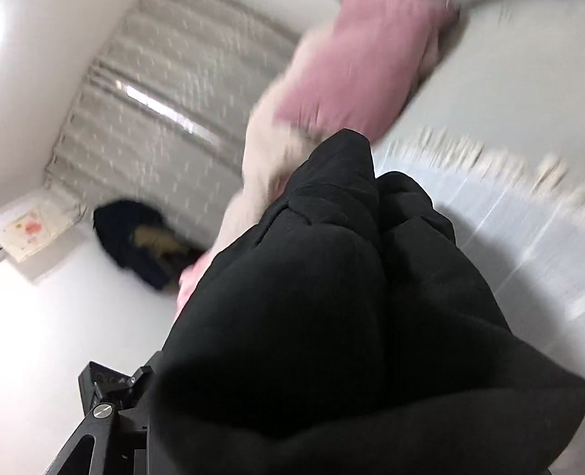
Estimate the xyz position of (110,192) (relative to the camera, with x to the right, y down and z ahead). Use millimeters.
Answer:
(-1730, -472, 2235)

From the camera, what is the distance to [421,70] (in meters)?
0.58

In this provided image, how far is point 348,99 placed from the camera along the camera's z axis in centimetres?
63.2

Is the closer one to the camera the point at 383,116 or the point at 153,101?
the point at 383,116

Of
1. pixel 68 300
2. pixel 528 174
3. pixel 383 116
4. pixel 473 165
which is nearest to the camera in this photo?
pixel 528 174

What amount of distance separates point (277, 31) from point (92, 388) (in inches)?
100.96

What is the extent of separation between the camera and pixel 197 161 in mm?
2192

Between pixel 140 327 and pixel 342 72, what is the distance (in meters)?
2.09

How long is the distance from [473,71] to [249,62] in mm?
2059

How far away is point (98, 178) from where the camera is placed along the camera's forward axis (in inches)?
85.92

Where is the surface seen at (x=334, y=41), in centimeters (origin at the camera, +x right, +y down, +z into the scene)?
(11.9, -60.0, 68.8)

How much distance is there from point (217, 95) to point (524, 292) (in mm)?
2381

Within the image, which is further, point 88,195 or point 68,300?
point 88,195

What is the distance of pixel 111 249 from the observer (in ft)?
7.00

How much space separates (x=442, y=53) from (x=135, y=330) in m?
2.35

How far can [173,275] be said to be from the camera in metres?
2.19

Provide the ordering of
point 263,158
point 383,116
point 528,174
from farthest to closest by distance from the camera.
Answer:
point 263,158 > point 383,116 > point 528,174

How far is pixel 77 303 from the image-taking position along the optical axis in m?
1.60

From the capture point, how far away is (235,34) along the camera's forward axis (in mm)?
1888

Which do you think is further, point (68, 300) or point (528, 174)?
point (68, 300)

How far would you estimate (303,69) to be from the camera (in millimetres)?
748

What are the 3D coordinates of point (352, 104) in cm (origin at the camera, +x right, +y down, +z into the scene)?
(14.5, -33.3, 62.5)

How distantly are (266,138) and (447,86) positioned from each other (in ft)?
1.91
